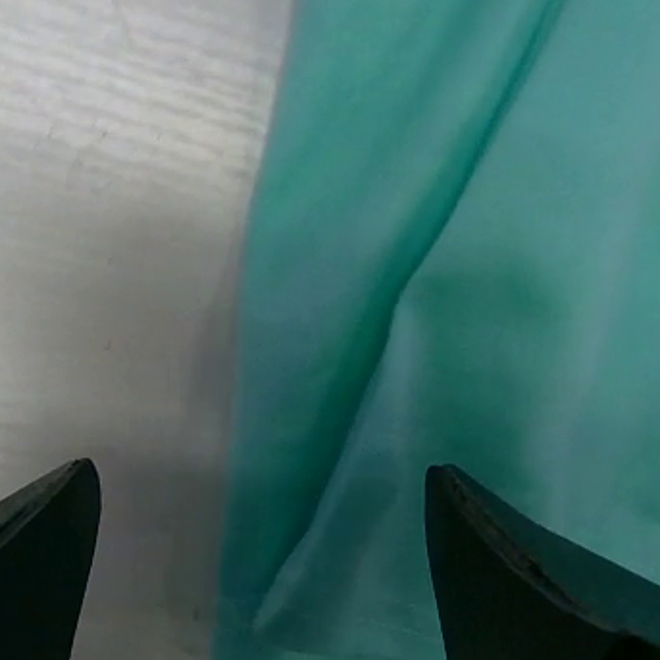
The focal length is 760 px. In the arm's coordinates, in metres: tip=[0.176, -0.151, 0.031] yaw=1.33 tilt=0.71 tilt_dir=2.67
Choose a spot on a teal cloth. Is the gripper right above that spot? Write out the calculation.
Teal cloth: at (576, 245)
Where the gripper would land: (250, 448)
Error right in the image ≈ 0.071 m
Error up in the image ≈ 0.044 m
Image right, in the arm's axes = (cos(yaw), sin(yaw)) = (cos(1.33), sin(1.33)) = (0.238, 0.971)
Image up, in the arm's axes = (-sin(yaw), cos(yaw)) = (-0.971, 0.238)
Move = error right · image right + error up · image up = 0.071 · (0.238, 0.971) + 0.044 · (-0.971, 0.238) = (-0.026, 0.079) m
Target = tip + move = (0.176, -0.151) + (-0.026, 0.079) = (0.150, -0.072) m
Distance to move = √((-0.026)² + 0.079²) = 0.083 m
Lined up (within 0.02 m)? 0.083 ≥ 0.02, so no
